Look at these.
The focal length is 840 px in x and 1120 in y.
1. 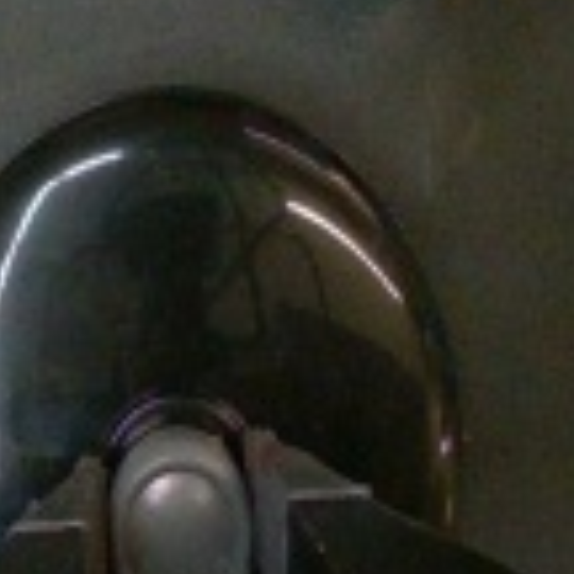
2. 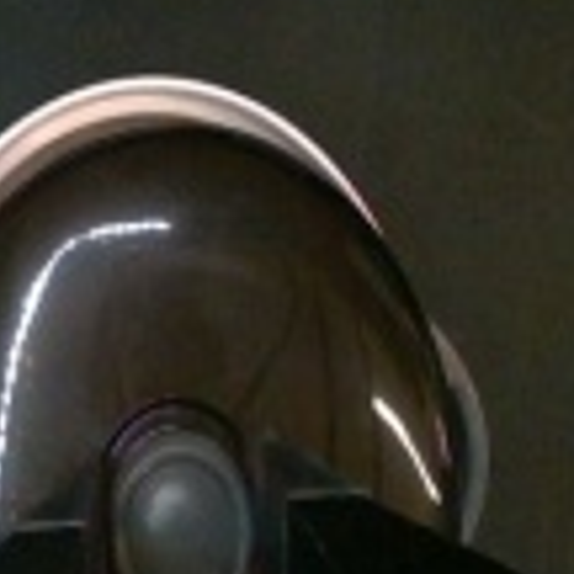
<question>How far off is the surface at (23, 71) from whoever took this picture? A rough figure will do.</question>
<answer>9 inches</answer>
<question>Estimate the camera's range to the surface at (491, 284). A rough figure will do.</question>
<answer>10 inches</answer>
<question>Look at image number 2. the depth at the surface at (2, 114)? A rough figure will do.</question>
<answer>9 inches</answer>
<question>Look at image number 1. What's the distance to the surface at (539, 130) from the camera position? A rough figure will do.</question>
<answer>8 inches</answer>
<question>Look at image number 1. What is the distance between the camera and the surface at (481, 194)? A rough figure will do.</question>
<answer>8 inches</answer>
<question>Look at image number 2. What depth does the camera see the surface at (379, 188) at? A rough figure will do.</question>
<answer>10 inches</answer>
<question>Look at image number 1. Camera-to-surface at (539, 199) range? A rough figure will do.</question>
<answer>8 inches</answer>
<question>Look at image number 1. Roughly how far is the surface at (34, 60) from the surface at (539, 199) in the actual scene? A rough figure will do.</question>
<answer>4 inches</answer>
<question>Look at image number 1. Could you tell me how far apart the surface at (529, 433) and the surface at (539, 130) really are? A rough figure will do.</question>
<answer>2 inches</answer>
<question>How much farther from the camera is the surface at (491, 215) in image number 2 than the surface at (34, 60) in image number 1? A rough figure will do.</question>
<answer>3 inches</answer>
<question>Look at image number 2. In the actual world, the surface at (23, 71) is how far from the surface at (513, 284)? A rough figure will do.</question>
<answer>6 inches</answer>
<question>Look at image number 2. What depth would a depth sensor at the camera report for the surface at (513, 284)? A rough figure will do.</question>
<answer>10 inches</answer>
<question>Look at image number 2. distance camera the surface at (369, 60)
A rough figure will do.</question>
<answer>10 inches</answer>
